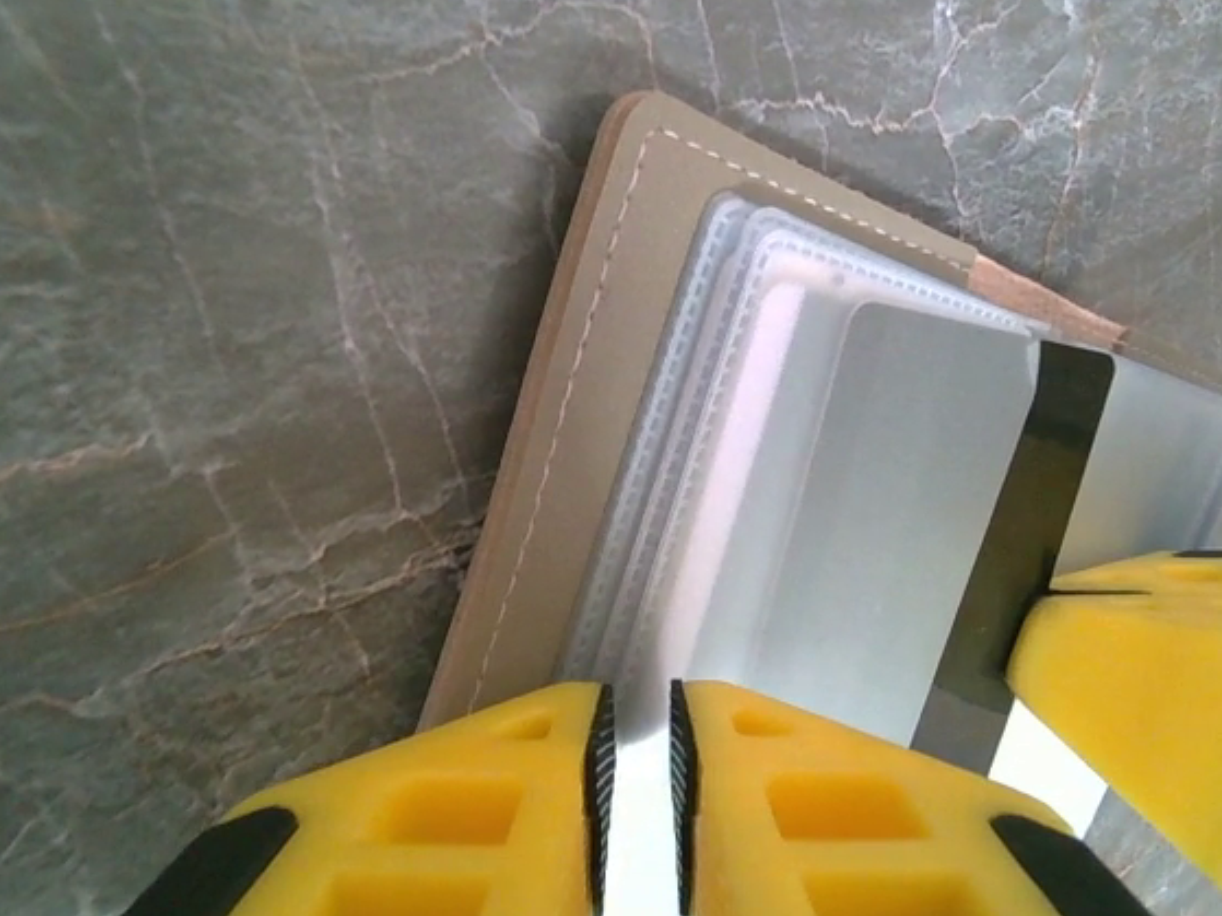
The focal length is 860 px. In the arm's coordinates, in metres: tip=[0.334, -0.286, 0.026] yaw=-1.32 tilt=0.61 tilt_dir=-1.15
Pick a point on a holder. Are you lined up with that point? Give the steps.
Holder: at (558, 423)
Spot straight below the gripper: (623, 703)
Gap right in the image: about -0.005 m
Gap up in the image: about 0.034 m
Image right, in the arm's axes = (cos(yaw), sin(yaw)) = (cos(-1.32), sin(-1.32)) = (0.248, -0.969)
Image up, in the arm's axes = (-sin(yaw), cos(yaw)) = (0.969, 0.248)
Move = gap right * image right + gap up * image up = -0.005 * (0.248, -0.969) + 0.034 * (0.969, 0.248) = (0.032, 0.013) m
New position = tip + move = (0.334, -0.286) + (0.032, 0.013) = (0.366, -0.273) m
Distance to move = sqrt(0.032^2 + 0.013^2) = 0.035 m
Lined up (within 0.02 m)? 0.035 >= 0.02, so no
